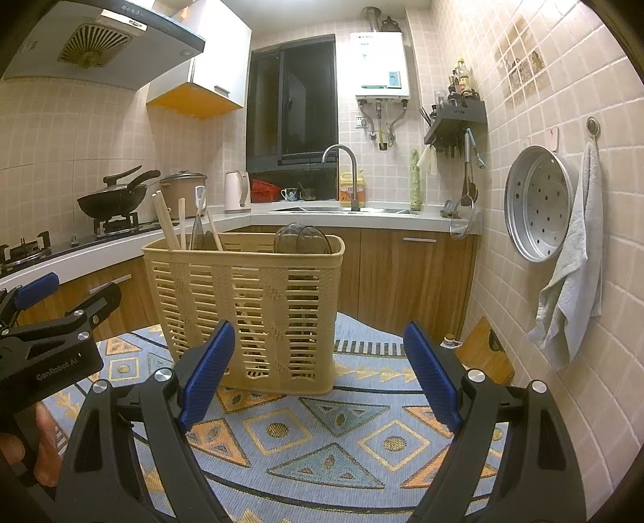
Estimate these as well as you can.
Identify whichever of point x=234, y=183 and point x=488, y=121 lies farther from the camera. point x=234, y=183
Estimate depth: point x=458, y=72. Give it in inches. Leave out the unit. 28.6
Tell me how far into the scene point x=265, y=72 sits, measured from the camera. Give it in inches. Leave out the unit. 59.9
